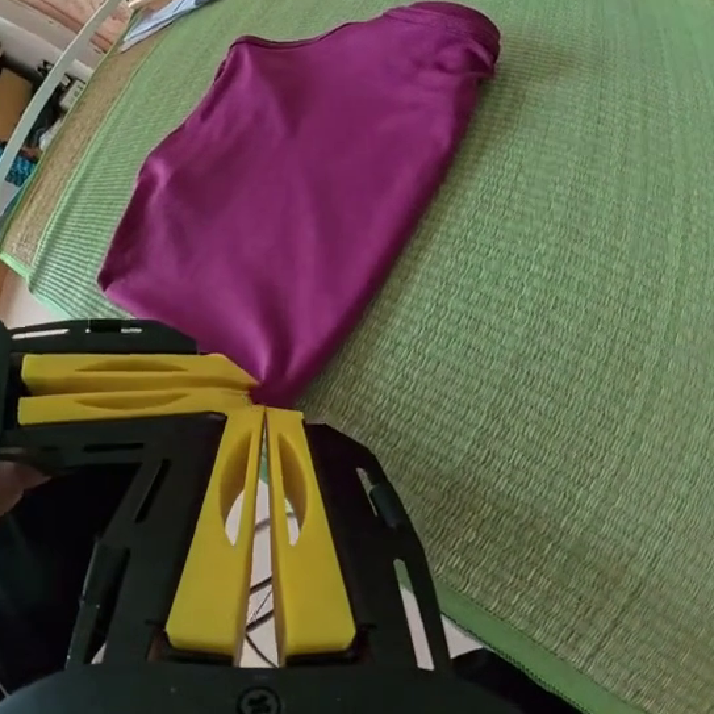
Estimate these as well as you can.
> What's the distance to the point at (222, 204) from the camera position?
32 centimeters
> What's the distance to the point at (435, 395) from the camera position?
22 centimeters
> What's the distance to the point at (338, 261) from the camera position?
26 centimeters
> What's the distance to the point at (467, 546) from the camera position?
19 centimeters
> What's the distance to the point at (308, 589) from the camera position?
6 centimeters
